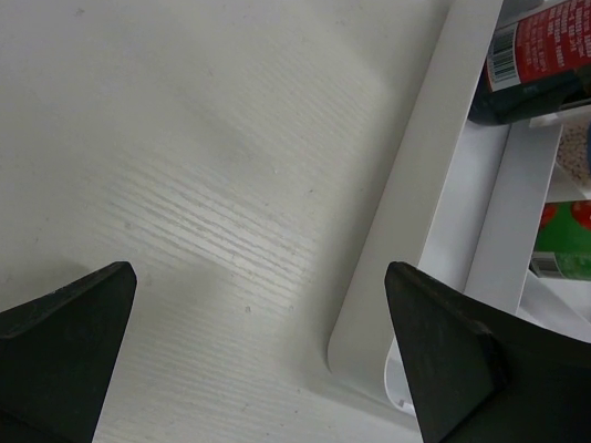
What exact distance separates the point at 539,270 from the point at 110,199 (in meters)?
0.278

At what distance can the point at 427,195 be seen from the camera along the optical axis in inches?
8.77

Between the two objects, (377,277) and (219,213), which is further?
(377,277)

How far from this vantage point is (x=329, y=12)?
238 millimetres

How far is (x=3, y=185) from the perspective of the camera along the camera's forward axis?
149 mm

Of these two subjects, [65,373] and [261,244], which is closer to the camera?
[65,373]

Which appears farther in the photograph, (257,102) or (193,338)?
(257,102)

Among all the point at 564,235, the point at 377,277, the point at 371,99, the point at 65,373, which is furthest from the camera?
the point at 564,235

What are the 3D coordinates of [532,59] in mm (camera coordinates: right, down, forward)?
(132, -90, 246)

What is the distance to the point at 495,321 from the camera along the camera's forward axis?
9.2 cm

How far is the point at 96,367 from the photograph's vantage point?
118 millimetres

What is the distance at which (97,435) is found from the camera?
0.163 metres

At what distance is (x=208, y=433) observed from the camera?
0.619 ft

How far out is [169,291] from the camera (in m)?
0.182

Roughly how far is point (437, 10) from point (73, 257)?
0.885 feet

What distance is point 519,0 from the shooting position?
0.278m

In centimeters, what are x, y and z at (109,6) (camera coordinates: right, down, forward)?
(-7.7, -8.9, 17.3)

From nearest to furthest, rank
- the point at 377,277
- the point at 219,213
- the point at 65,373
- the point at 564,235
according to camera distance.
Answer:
the point at 65,373, the point at 219,213, the point at 377,277, the point at 564,235

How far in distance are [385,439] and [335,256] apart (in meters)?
0.111

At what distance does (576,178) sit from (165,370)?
30.4 cm

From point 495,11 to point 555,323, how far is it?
0.762 ft

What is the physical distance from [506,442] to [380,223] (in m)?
0.169

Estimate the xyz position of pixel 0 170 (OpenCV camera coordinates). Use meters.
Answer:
(-0.106, -0.019, 0.149)
